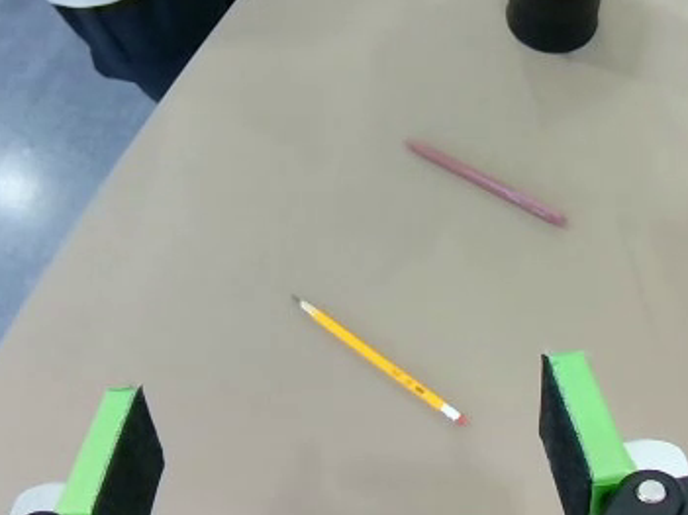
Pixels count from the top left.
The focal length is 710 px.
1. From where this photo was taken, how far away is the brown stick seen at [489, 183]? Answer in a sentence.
From the look of it, the brown stick seen at [489, 183] is 54.7 centimetres from the camera.
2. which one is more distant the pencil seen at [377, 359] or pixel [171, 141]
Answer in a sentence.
Of the pencil seen at [377, 359] and pixel [171, 141], the more remote from the camera is pixel [171, 141].
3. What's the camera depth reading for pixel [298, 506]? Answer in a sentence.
Pixel [298, 506] has a depth from the camera of 50.1 centimetres.
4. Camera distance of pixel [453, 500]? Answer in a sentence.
In camera coordinates, pixel [453, 500] has a depth of 48.5 centimetres.
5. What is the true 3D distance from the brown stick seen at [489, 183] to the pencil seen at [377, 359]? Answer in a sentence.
The distance from the brown stick seen at [489, 183] to the pencil seen at [377, 359] is 16.2 centimetres.
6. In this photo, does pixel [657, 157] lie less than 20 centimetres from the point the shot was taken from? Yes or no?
No
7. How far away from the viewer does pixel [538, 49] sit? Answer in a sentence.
From the viewpoint of this photo, pixel [538, 49] is 57.9 centimetres away.
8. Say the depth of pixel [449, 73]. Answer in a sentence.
Seen from the camera, pixel [449, 73] lies at a depth of 58.6 centimetres.
